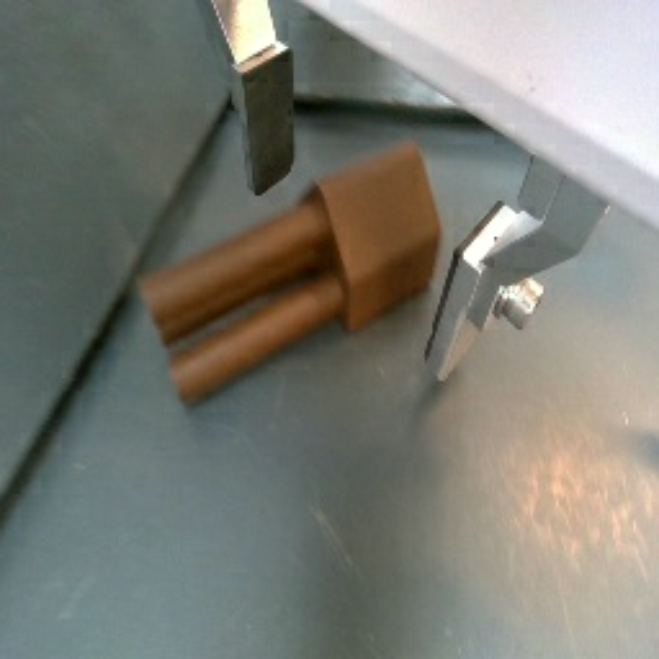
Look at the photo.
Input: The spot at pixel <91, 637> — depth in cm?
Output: 10.1 cm
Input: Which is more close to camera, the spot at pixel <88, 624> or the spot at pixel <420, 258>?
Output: the spot at pixel <88, 624>
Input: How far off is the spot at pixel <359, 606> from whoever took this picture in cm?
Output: 10.3 cm
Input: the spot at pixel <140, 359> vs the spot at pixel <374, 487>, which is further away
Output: the spot at pixel <140, 359>
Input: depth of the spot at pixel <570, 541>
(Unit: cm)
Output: 11.0 cm
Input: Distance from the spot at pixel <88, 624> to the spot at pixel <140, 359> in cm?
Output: 6.6 cm
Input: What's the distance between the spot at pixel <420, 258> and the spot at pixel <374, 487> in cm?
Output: 6.4 cm
